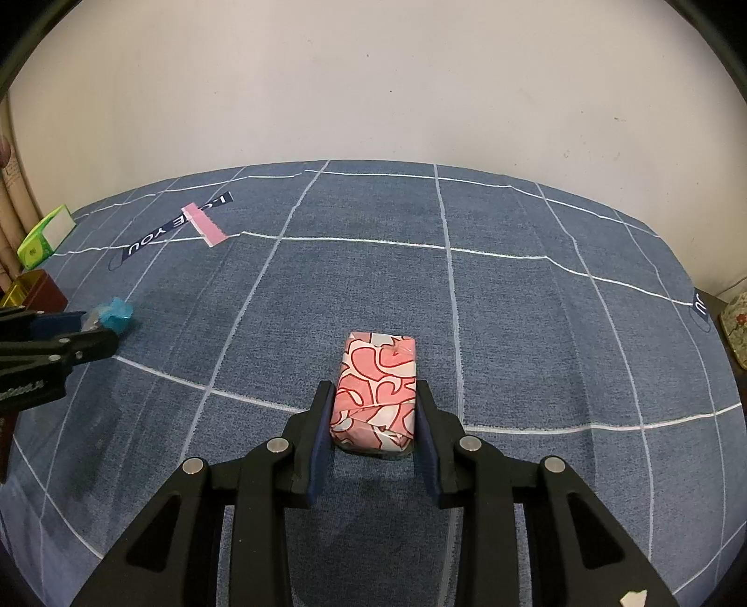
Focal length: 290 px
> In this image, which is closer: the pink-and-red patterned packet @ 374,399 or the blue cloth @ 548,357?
The pink-and-red patterned packet.
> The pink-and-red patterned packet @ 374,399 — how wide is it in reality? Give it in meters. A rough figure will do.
0.03 m.
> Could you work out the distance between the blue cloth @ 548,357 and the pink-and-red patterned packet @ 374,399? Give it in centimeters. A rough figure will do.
10 cm.
